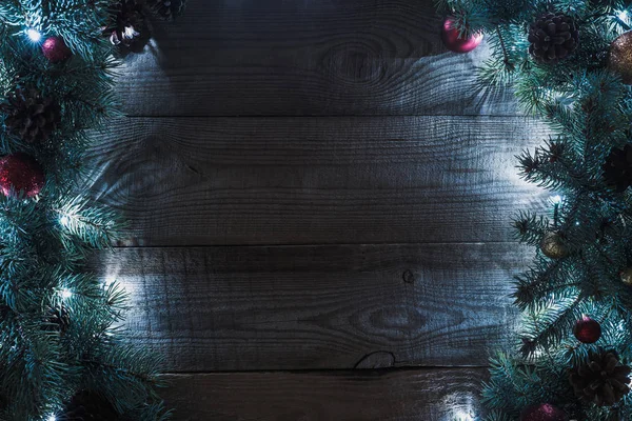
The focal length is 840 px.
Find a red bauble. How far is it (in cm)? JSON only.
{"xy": [456, 40], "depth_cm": 84.8}
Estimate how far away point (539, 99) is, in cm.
83.2
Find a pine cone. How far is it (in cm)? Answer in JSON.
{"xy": [600, 379], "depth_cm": 76.9}
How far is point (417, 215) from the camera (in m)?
0.87
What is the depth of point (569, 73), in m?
0.80
